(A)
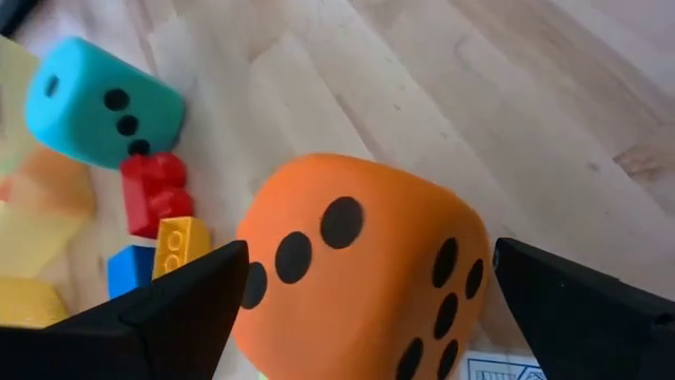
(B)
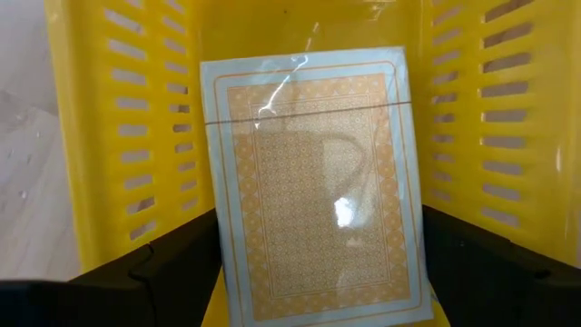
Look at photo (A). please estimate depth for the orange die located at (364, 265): 93 mm
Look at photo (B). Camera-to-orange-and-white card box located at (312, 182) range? 90 mm
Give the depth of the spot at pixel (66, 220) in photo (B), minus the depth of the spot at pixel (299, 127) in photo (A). -103 mm
